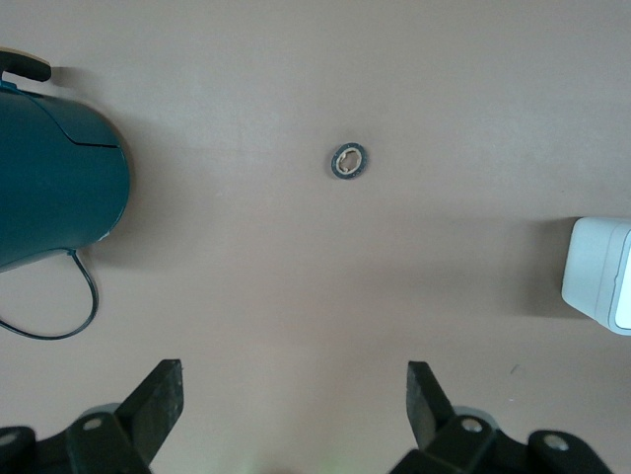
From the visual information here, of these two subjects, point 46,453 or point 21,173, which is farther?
point 21,173

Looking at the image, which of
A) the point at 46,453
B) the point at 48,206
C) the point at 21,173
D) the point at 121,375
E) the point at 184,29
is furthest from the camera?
the point at 121,375

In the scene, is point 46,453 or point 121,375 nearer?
point 46,453

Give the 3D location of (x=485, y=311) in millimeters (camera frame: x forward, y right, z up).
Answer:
(624, 274, -115)

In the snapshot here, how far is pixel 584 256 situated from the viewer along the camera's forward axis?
1.826ft

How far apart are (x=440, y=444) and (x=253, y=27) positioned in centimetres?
59.4

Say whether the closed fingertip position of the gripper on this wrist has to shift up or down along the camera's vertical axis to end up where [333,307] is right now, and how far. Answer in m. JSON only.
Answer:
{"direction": "down", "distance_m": 0.047}

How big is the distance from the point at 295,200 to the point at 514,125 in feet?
1.14

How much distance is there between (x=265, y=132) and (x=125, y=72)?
0.745 ft

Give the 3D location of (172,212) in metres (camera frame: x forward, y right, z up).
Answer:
(0.608, -0.234, 0.045)

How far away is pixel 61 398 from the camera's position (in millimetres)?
678

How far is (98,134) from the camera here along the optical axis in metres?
0.54

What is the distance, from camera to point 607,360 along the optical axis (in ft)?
2.09

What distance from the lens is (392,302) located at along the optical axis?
0.63 meters

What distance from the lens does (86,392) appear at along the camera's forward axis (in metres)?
0.68

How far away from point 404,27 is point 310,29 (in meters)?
0.14

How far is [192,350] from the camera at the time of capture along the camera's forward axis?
65.3 cm

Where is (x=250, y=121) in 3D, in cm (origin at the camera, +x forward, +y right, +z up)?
(57.7, -10.2, 18.0)

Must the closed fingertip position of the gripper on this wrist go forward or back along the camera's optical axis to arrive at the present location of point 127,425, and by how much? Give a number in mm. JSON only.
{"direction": "back", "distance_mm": 50}

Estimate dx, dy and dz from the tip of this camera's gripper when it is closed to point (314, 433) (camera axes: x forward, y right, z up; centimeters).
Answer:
(51.3, 0.2, -27.9)

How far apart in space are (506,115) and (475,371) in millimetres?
417

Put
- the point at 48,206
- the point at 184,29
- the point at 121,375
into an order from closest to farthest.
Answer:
the point at 48,206 < the point at 184,29 < the point at 121,375

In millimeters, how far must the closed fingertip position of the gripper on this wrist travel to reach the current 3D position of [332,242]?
451

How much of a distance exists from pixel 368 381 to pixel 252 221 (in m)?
0.34

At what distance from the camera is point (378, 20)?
0.55 meters

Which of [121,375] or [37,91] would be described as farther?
[121,375]

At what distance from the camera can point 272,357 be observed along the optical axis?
651mm
